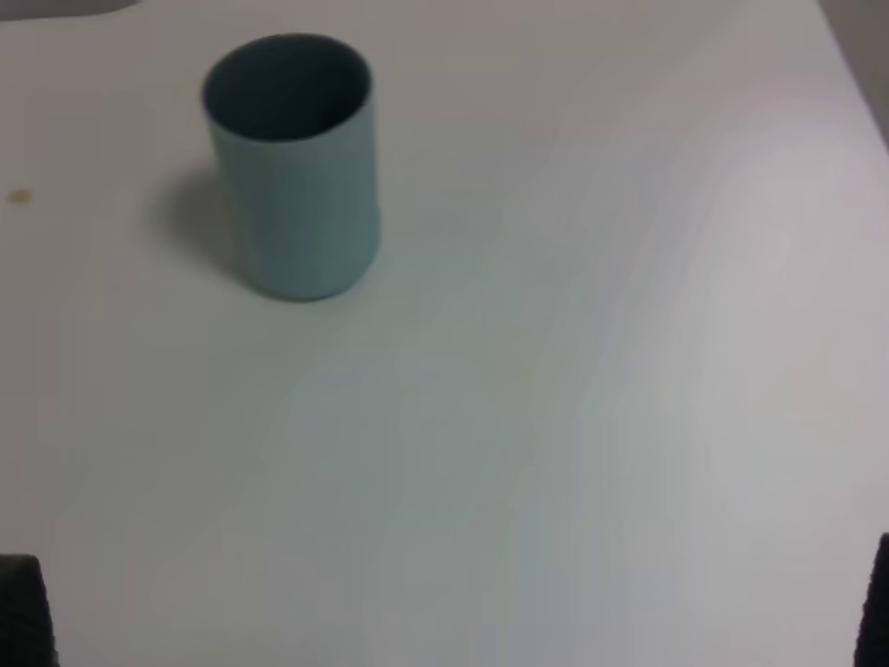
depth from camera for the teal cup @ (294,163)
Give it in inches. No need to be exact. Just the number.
15
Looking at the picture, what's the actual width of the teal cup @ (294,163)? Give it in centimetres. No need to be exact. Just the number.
7
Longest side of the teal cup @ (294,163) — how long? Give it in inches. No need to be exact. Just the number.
4
